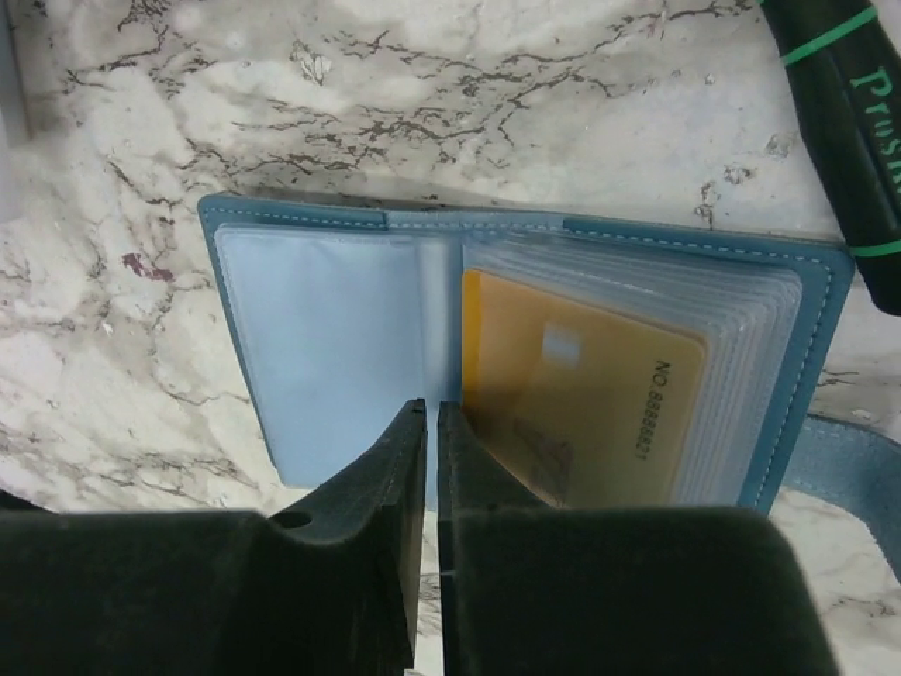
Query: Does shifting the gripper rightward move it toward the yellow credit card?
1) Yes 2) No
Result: 1
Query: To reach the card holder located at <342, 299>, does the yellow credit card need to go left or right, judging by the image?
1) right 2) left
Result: 2
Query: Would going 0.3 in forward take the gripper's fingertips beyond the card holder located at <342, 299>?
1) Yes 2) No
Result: 2
